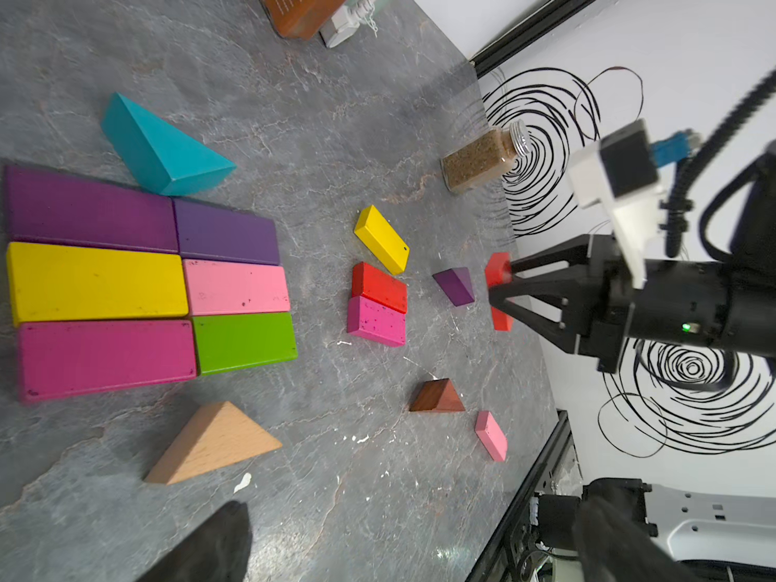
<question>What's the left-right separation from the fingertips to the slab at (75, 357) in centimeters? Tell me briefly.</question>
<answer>13.7 centimetres left, more or less.</answer>
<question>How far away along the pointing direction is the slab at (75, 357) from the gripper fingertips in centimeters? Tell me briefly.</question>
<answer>5.9 centimetres.</answer>
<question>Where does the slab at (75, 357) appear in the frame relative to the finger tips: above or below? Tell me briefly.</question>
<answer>In the frame, the slab at (75, 357) is above the finger tips.</answer>
